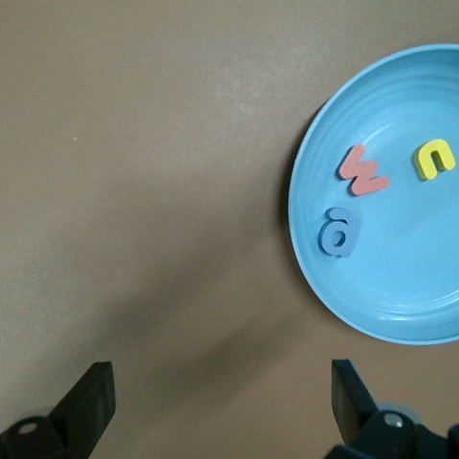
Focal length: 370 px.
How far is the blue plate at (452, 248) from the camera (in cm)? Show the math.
Real size ≈ 19.6 cm
Opposite edges: (420, 47), (420, 343)
Size in pixels = 343 - 47 = 296 px
Distance from the camera = focal length × real size / size in pixels = 370 × 19.6 / 296 = 24.5 cm
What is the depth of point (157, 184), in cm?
24.9
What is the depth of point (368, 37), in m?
0.24
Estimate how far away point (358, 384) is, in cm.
12.6
